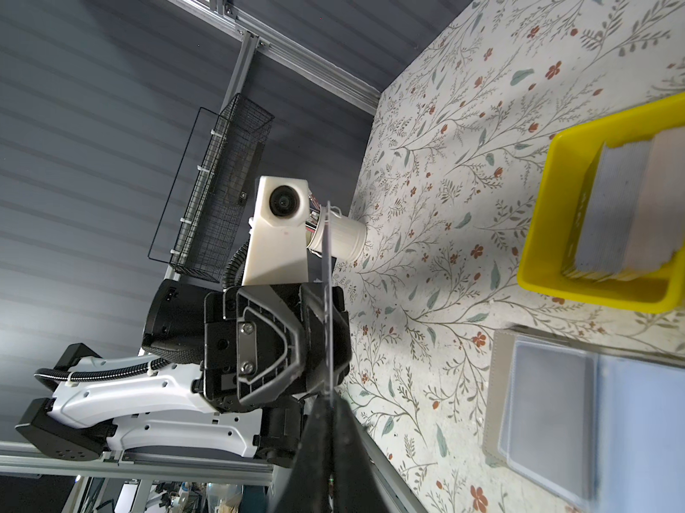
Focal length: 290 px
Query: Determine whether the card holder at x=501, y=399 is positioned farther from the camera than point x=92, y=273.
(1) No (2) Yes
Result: 1
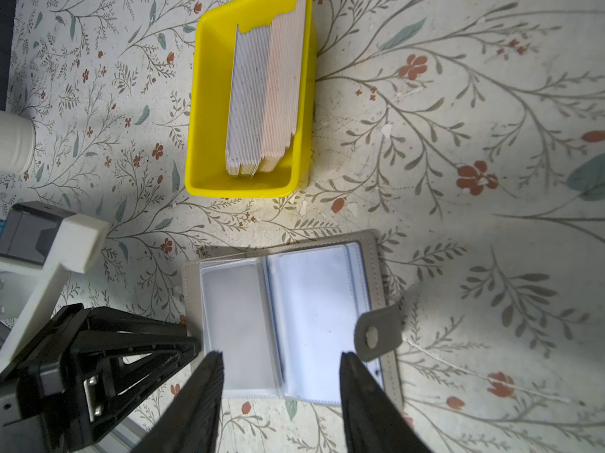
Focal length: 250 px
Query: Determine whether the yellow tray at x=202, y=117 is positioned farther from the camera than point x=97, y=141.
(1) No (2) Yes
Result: 1
